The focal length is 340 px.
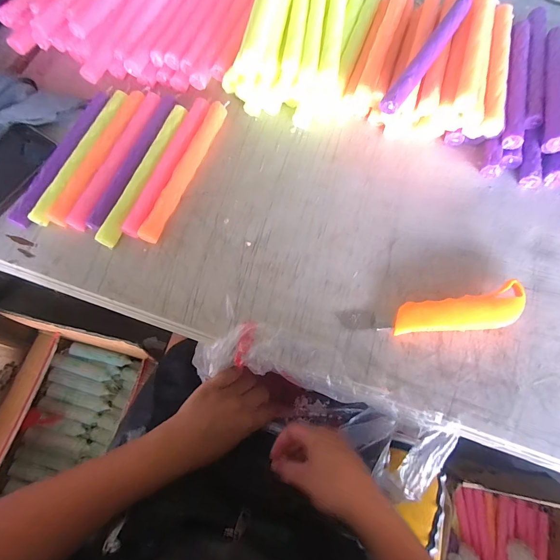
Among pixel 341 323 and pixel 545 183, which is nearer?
pixel 341 323

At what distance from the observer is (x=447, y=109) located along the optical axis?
14.87 inches

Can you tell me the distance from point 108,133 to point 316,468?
44.5 centimetres

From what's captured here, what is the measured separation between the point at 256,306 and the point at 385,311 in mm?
136

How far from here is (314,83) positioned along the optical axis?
0.407 m

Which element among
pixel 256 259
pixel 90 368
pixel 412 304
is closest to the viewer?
pixel 412 304

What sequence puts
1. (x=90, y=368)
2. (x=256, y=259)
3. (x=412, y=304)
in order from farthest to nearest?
(x=90, y=368), (x=256, y=259), (x=412, y=304)

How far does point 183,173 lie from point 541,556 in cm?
115.6

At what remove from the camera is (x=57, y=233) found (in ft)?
1.279

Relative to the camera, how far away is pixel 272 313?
0.359 meters

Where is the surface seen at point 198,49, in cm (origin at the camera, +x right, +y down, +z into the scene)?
(-10.5, -29.9, 43.9)

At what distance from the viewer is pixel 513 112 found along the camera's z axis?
39.3 cm

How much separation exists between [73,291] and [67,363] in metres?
0.578

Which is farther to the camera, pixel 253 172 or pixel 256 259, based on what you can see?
pixel 253 172

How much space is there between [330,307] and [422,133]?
0.257 m

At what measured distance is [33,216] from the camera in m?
0.375

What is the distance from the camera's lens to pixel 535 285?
359mm

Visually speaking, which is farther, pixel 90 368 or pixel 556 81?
pixel 90 368

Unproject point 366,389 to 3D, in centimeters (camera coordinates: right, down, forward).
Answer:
(8.6, 10.8, 33.4)

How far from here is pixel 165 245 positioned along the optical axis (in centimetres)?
38.4

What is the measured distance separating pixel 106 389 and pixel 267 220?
704 millimetres

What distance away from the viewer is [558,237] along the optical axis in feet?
1.252

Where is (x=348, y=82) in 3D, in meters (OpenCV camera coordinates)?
(0.083, -0.239, 0.410)
